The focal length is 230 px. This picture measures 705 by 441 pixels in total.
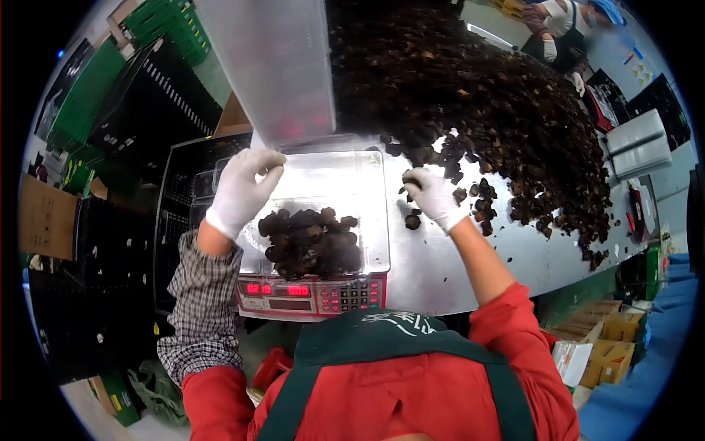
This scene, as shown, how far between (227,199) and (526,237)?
664 millimetres

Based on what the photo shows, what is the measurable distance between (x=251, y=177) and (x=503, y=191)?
0.58m

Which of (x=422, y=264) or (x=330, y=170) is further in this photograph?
(x=422, y=264)

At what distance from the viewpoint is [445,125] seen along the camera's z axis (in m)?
0.54

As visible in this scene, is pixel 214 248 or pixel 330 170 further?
pixel 330 170

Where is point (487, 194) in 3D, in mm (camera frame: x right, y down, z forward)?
(309, -67, 486)

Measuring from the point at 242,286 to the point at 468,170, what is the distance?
586 mm

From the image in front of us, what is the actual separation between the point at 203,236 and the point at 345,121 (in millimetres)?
423

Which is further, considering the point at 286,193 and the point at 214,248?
the point at 286,193

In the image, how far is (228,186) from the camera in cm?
21.9

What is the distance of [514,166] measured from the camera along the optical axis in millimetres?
500

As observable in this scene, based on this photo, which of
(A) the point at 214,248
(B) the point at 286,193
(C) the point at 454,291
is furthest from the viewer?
(C) the point at 454,291

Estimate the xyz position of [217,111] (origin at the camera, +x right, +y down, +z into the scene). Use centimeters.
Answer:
(-102.2, -79.1, 121.8)

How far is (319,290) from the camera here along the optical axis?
0.39 metres

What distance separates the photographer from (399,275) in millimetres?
456

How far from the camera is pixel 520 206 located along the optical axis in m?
0.49

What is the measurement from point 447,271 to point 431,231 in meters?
0.10

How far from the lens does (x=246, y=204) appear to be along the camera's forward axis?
0.762 ft

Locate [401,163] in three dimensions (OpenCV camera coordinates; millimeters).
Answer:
(96, -141, 521)

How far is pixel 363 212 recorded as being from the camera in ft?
1.23

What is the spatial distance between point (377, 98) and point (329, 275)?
41.5 centimetres

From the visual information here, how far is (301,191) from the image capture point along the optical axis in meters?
0.39

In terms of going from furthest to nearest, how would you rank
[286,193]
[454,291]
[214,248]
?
[454,291], [286,193], [214,248]
